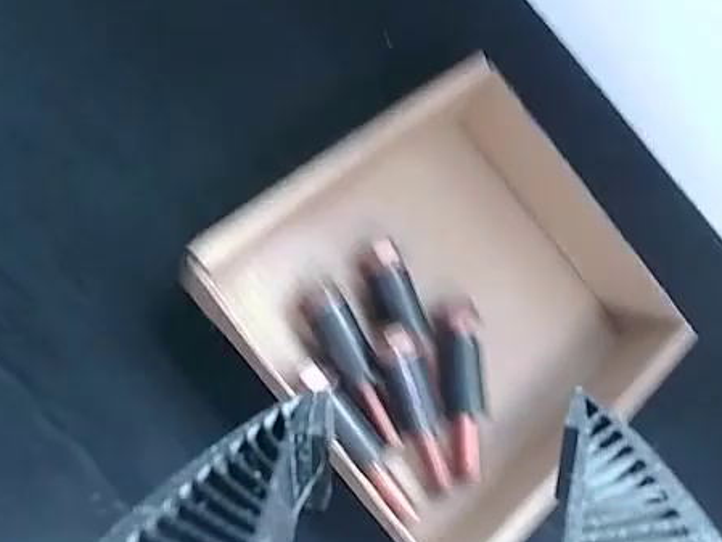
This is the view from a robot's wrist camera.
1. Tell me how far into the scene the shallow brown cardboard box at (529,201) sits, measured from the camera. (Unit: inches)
13.3
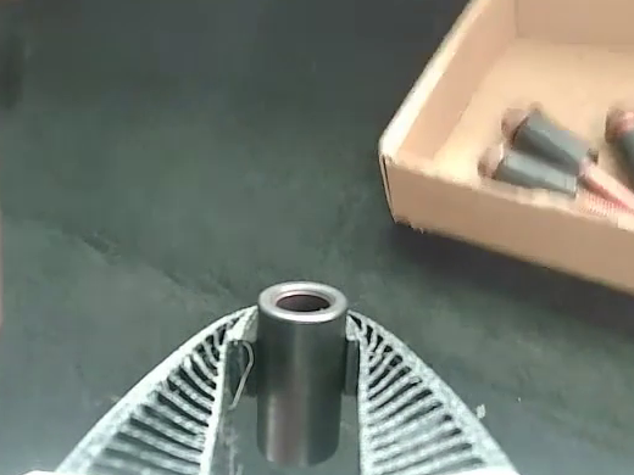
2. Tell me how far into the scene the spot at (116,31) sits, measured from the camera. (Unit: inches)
18.4
